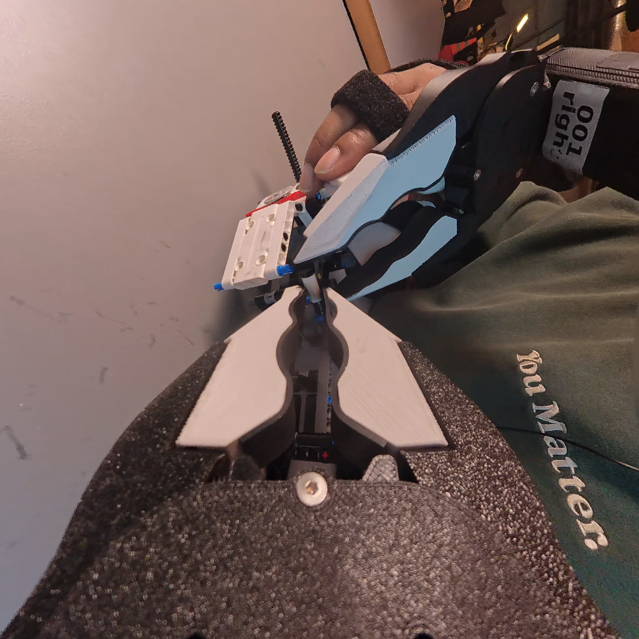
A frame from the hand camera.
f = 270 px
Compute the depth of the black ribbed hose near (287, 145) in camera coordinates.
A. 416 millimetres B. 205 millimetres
B
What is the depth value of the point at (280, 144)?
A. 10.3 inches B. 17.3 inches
A
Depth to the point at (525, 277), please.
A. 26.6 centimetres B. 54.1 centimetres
A
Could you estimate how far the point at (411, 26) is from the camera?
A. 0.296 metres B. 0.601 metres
B
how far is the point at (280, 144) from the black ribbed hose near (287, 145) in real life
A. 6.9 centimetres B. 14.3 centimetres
A
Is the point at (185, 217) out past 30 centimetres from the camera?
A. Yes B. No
B
